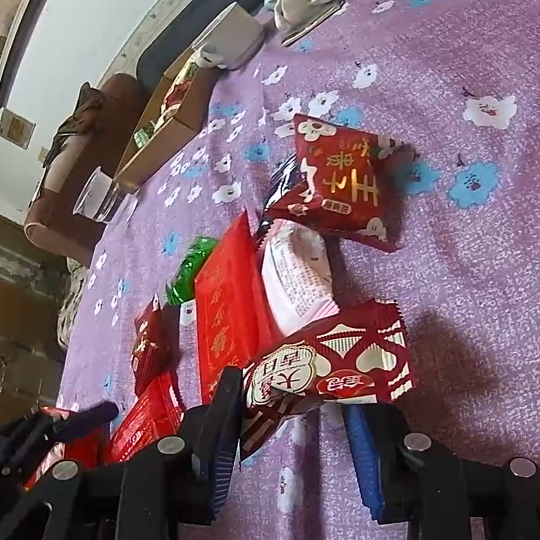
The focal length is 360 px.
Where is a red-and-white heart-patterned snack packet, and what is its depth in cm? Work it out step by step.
Location: (351, 356)
Edge pixels: (246, 402), (407, 340)
Apparent size = sqrt((407 - 246)^2 + (402 - 340)^2) = 173 px
Actual size: about 4.9 cm
Distance from the camera = focal length * actual size / apparent size = 360 * 4.9 / 173 = 10.2 cm
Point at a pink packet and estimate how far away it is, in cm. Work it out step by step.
Location: (295, 267)
Edge pixels: (263, 282), (329, 266)
Apparent size = sqrt((329 - 263)^2 + (282 - 266)^2) = 68 px
Actual size: about 3.0 cm
Distance from the camera = focal length * actual size / apparent size = 360 * 3.0 / 68 = 15.9 cm
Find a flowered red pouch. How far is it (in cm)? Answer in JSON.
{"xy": [155, 418], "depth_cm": 20.2}
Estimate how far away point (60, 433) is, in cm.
20.4
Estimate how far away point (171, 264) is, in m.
0.289
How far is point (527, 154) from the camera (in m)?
0.113
